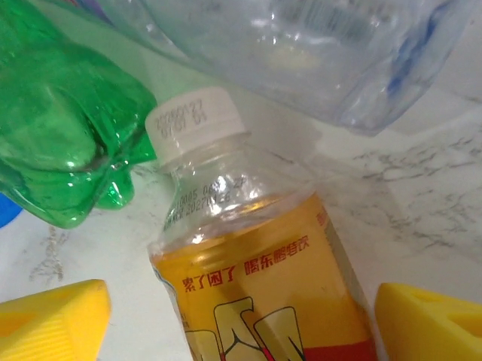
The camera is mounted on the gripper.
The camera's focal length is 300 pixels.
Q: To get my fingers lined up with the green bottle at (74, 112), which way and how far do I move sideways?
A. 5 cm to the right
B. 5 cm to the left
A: B
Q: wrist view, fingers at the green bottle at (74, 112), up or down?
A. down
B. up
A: B
